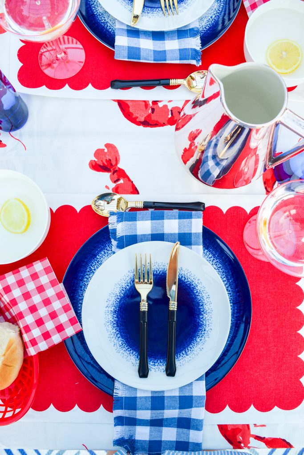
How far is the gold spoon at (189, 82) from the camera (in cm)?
64.1
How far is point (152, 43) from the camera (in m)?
0.635
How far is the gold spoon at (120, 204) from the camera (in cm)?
61.7
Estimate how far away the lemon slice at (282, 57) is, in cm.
62.7
